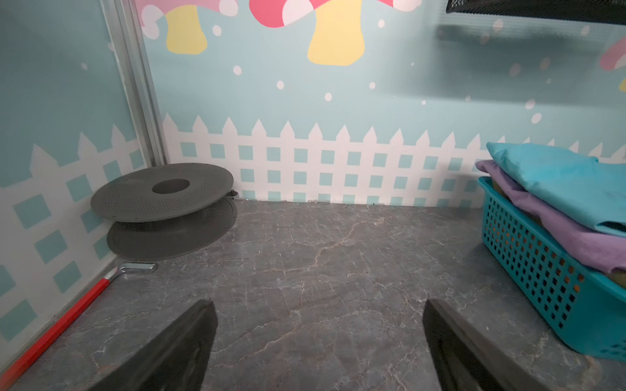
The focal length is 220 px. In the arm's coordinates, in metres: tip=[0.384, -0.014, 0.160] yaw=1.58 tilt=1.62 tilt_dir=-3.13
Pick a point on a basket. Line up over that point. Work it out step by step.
Basket: pixel (528, 267)
Spot straight below the gripper: below the picture
Offset right in the picture ~ 0.290 m
Offset up in the picture ~ 0.160 m
Picture right, in the arm's axes = (cos(yaw), sin(yaw)) = (cos(1.58), sin(1.58)) = (-0.009, 1.000)
Picture up, in the arm's axes = (-sin(yaw), cos(yaw)) = (-1.000, -0.009)
Move = offset right * picture right + offset up * picture up = 0.290 * (-0.009, 1.000) + 0.160 * (-1.000, -0.009) = (-0.163, 0.289) m
Goal = tip + move = (0.384, -0.014) + (-0.163, 0.289) = (0.221, 0.275) m
Length of the move = sqrt((-0.163)**2 + 0.289**2) = 0.332 m
Lined up already (within 0.02 m)? 0.332 >= 0.02, so no
